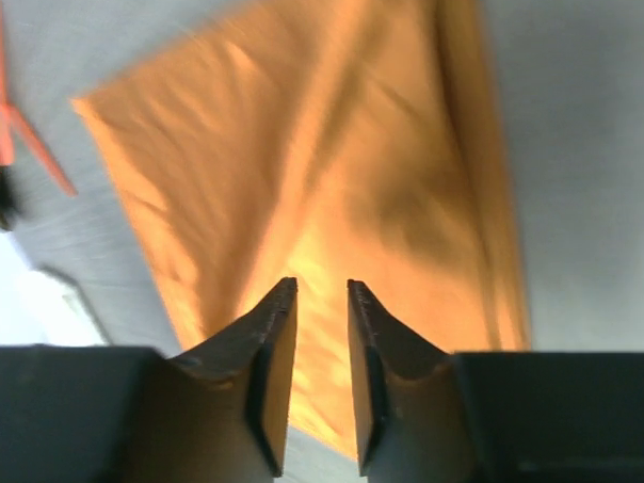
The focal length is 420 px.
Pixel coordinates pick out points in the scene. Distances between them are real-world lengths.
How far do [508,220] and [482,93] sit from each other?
0.040 meters

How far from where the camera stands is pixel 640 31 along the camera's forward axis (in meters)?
0.090

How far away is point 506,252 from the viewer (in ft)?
0.441

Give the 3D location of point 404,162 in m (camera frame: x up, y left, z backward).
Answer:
(0.027, -0.028, -0.142)

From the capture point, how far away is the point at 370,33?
127 millimetres

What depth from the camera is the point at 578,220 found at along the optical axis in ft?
0.382

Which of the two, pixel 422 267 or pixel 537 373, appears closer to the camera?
pixel 537 373

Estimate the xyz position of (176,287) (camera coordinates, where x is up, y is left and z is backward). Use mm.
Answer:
(-35, 112, -323)

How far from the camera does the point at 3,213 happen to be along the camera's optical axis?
0.536 meters

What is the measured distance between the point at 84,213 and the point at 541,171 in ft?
1.298

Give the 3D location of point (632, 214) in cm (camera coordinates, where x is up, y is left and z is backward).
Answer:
(0.7, -8.1, -10.7)

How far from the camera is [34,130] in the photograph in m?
0.369

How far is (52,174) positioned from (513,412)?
458 mm

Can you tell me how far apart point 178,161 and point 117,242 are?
171 mm

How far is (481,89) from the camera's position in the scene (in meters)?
0.117

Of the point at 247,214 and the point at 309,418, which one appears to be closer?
the point at 247,214

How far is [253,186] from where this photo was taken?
0.660 feet

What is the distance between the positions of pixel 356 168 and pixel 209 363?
0.342 feet

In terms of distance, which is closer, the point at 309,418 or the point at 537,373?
the point at 537,373

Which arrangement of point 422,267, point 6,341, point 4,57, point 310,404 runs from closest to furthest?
point 422,267 < point 310,404 < point 4,57 < point 6,341

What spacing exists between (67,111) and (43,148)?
0.315ft

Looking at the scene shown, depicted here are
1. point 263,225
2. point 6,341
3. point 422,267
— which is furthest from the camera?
point 6,341

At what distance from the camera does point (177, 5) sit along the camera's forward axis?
17.9 centimetres
